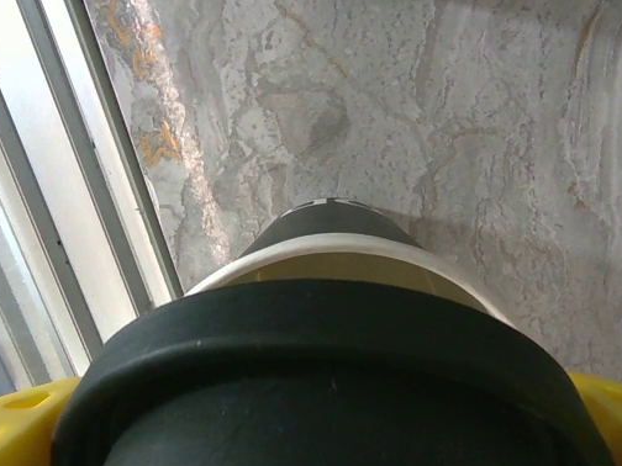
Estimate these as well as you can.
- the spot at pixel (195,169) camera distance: 19.8cm
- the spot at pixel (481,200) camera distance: 19.4cm
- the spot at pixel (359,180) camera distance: 19.6cm
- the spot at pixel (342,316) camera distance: 6.1cm
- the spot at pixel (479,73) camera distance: 18.1cm
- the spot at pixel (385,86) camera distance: 18.5cm
